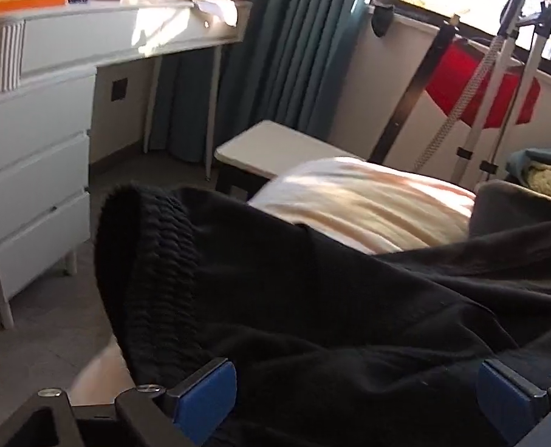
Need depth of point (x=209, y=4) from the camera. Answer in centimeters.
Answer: approx. 134.5 centimeters
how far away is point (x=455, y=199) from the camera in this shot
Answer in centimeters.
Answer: approx. 60.5 centimeters
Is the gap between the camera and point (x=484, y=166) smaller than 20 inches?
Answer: no
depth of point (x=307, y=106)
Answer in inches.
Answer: approx. 69.5 inches
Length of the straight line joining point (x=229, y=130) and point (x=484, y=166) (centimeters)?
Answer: approx. 112.2 centimeters
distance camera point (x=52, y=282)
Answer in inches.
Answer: approx. 49.4 inches
